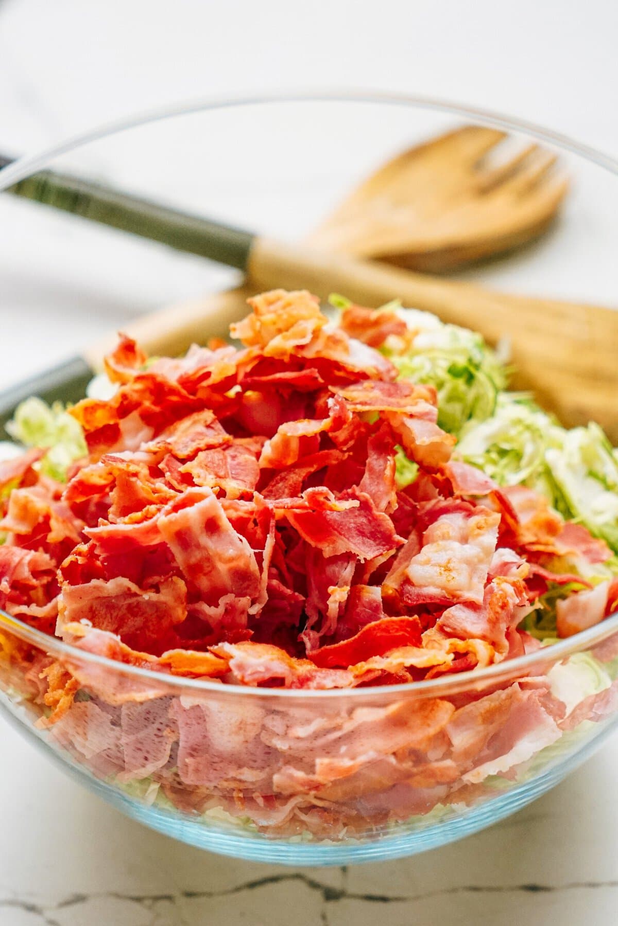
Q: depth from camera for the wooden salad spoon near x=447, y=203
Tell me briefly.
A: Maybe 62.8 centimetres.
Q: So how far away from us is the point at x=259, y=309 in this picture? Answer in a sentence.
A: I'd estimate 47.2 centimetres.
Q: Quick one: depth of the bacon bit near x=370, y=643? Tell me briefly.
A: Around 41.0 centimetres.
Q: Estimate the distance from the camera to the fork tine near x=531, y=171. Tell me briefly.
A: Roughly 59.2 centimetres.
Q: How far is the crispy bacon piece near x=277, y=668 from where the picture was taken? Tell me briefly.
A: Close to 39.9 centimetres.
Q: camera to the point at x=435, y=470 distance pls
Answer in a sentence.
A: The camera is 45.4 centimetres from the point at x=435, y=470.
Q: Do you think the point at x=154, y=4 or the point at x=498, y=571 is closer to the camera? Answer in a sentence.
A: Pretty sure it's the point at x=498, y=571.
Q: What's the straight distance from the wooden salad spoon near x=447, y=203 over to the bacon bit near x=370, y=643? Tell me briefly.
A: Looks like 26.7 centimetres.
